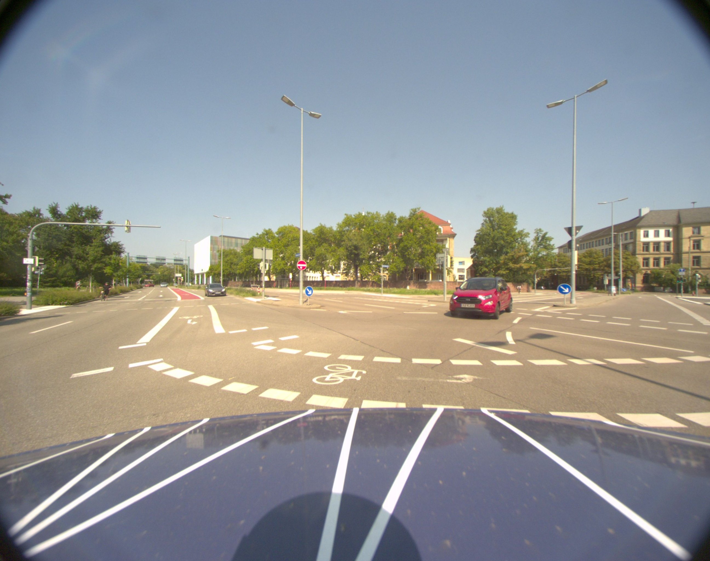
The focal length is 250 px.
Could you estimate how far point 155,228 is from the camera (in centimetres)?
1788

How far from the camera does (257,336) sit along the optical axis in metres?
7.65

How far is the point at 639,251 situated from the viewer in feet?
242

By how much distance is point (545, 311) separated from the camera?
13.0 metres

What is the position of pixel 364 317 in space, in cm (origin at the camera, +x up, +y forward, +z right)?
(-158, 1147, 35)

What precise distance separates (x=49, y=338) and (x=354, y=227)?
201 feet

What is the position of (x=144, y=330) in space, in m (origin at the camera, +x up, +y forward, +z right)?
(-1.71, 9.03, -7.67)

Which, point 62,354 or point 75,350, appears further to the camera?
point 75,350

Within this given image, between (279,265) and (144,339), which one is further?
(279,265)

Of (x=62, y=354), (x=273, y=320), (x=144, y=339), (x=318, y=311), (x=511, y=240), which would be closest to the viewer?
(x=62, y=354)

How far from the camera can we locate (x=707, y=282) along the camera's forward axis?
198ft

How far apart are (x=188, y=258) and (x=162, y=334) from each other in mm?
61795

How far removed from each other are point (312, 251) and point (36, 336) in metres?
65.5

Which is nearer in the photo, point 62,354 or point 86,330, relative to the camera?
point 62,354

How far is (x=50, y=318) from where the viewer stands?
40.1 feet

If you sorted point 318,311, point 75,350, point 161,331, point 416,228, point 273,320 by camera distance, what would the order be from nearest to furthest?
1. point 75,350
2. point 161,331
3. point 273,320
4. point 318,311
5. point 416,228

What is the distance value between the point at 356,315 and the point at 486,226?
72382 millimetres

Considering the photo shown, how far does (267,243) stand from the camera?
232ft

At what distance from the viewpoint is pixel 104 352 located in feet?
20.4

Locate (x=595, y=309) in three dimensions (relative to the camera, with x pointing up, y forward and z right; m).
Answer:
(-1.48, 13.87, 13.33)

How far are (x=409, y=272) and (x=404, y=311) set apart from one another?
47371mm

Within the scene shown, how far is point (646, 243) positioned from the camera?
73879 millimetres

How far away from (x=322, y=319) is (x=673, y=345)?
34.2 feet
